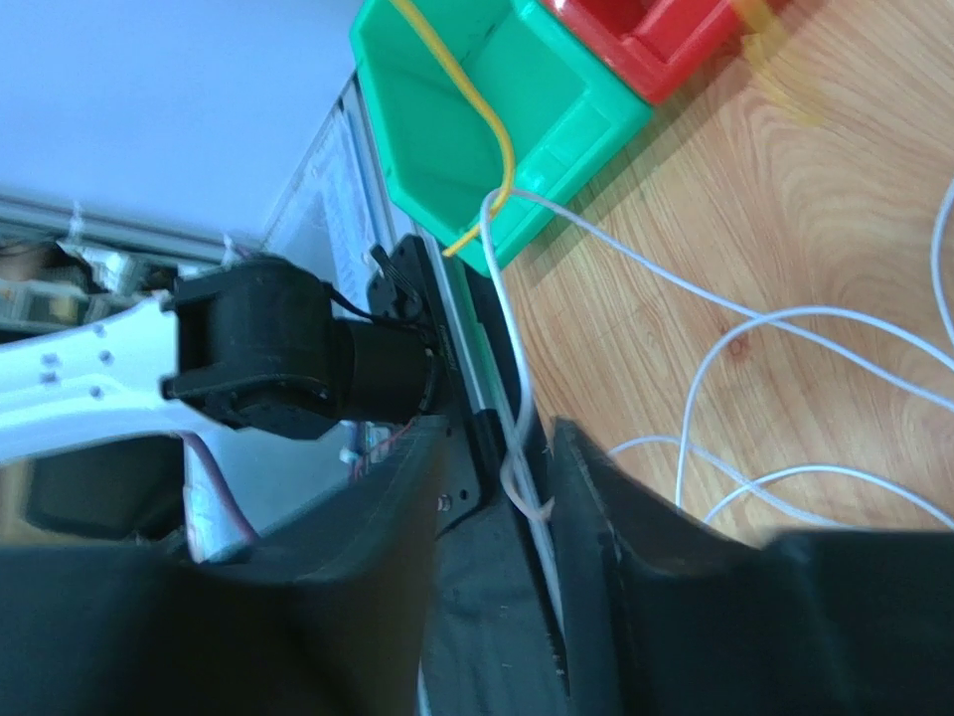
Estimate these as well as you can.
Answer: to be horizontally centred in the photo, the red plastic bin located at [653, 38] moves left.
to line up with the gripper, the green plastic bin located at [569, 110] should go in the frame to the left.
